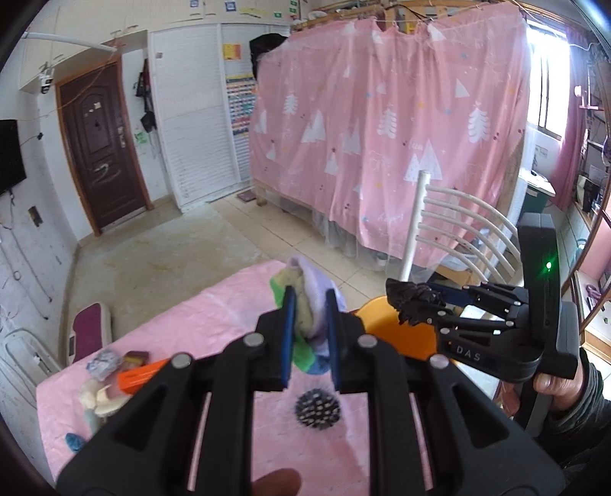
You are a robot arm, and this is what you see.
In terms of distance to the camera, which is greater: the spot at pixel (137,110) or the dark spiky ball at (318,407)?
The spot at pixel (137,110).
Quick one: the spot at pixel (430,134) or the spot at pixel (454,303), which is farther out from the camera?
The spot at pixel (430,134).
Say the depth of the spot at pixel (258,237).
1.83 m.
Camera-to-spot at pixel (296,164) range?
1.64 m.
